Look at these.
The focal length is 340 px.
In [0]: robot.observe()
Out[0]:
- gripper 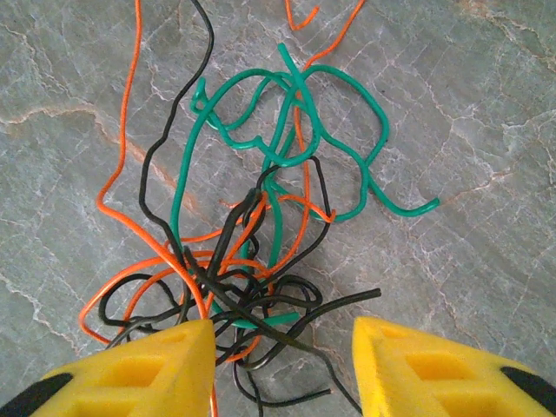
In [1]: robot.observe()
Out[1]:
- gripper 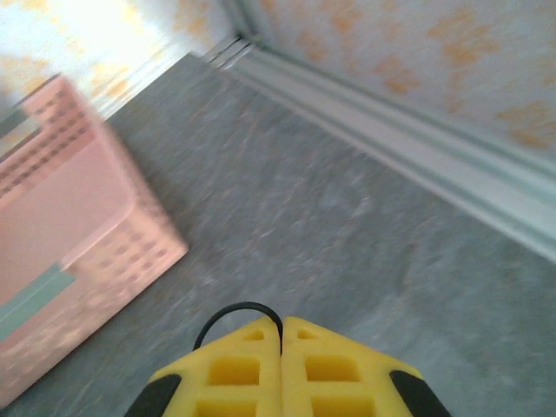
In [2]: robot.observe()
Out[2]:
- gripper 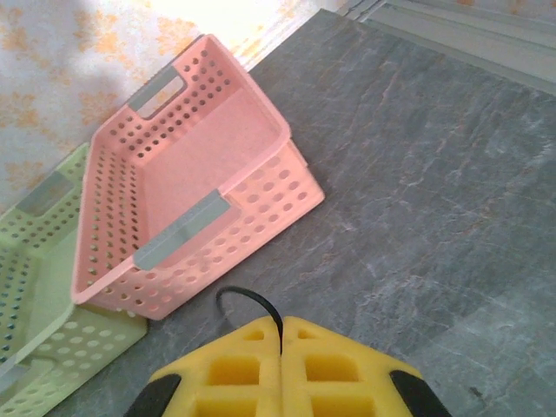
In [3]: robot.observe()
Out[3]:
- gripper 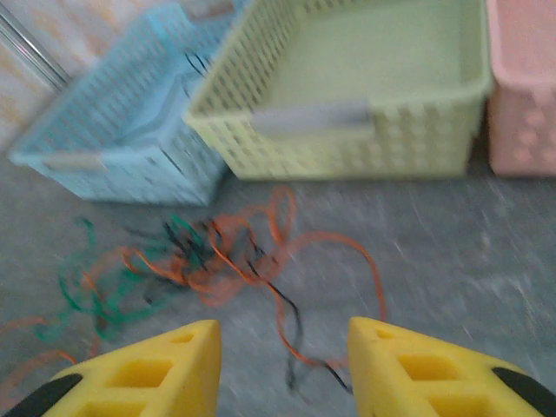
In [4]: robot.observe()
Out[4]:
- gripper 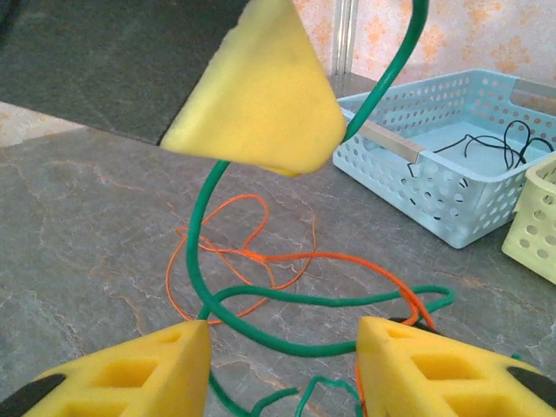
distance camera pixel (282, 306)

10.6 inches

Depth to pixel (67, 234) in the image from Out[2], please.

20.3 inches

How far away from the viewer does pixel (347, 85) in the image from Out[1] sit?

14.8 inches

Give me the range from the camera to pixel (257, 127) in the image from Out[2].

15.7 inches

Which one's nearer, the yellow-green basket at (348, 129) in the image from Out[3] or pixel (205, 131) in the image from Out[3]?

the yellow-green basket at (348, 129) in the image from Out[3]

